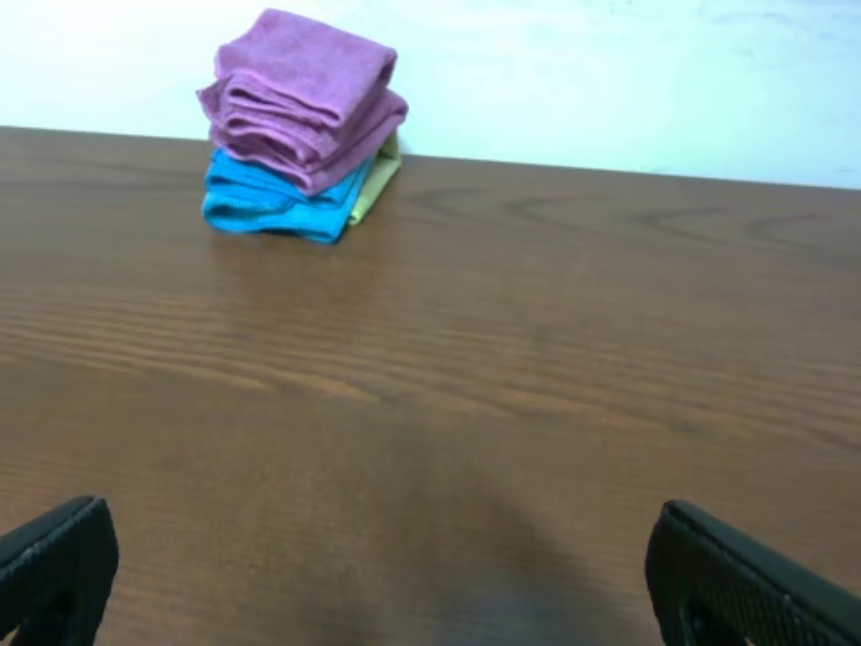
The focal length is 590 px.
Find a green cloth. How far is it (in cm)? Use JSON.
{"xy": [359, 212], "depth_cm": 48.6}
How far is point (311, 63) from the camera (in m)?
0.43
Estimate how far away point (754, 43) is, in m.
0.53
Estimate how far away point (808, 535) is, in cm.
27.0
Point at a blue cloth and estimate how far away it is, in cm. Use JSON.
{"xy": [252, 205], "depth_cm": 45.2}
